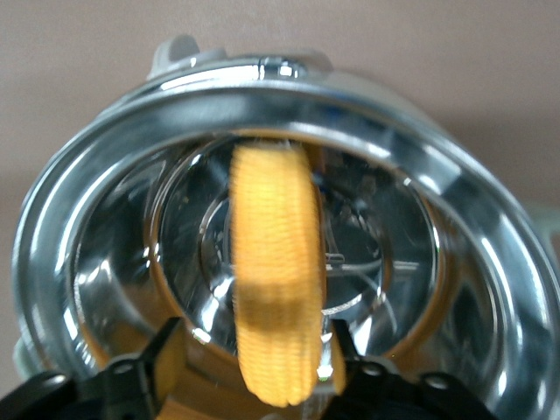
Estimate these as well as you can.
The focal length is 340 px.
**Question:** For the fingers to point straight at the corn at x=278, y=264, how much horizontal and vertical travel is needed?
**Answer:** Right by 9 millimeters, up by 35 millimeters.

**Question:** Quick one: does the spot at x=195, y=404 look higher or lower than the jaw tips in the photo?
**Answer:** Lower.

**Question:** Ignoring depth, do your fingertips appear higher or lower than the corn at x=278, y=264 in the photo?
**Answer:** Lower.

